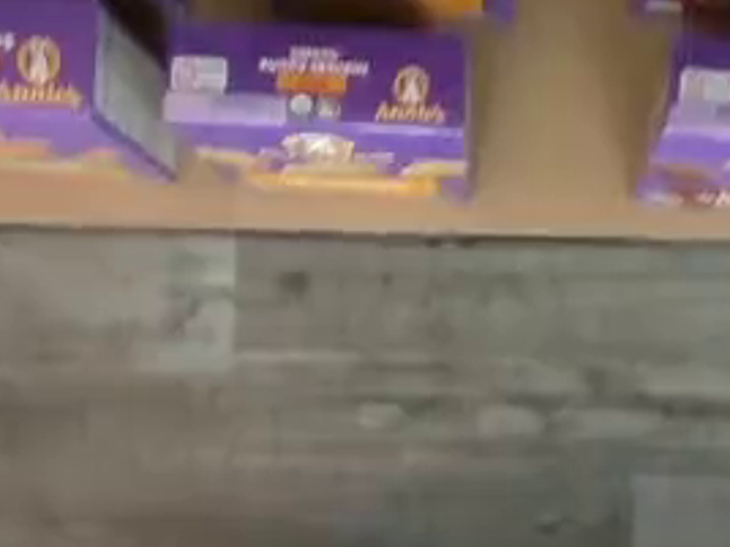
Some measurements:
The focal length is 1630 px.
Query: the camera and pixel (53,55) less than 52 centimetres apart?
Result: no
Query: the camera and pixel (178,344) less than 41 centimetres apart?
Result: no
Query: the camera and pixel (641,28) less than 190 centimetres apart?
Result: yes
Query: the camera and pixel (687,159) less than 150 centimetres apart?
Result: yes
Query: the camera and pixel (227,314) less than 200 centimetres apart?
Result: yes
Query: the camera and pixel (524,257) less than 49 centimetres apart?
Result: no
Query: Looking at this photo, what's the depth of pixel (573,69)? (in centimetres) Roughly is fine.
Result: 94 centimetres
